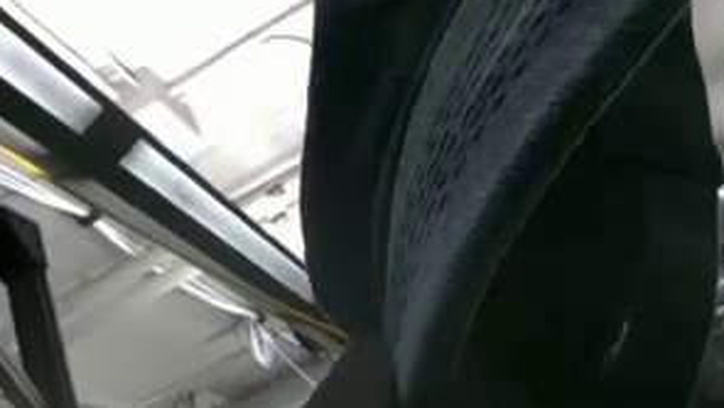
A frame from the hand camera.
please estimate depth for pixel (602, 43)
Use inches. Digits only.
3.5
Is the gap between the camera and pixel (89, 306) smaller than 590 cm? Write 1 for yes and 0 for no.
1
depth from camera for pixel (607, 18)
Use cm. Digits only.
8.9
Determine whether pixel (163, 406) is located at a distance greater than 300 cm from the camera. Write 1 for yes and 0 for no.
1
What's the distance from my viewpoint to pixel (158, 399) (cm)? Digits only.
467.6
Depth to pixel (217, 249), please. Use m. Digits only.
1.996
